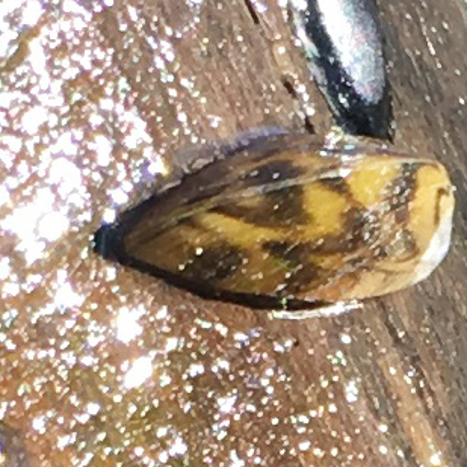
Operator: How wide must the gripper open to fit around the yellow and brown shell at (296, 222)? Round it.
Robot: approximately 1 centimetre
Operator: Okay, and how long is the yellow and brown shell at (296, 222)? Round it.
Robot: approximately 2 centimetres
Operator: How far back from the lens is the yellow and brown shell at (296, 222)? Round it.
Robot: approximately 10 centimetres
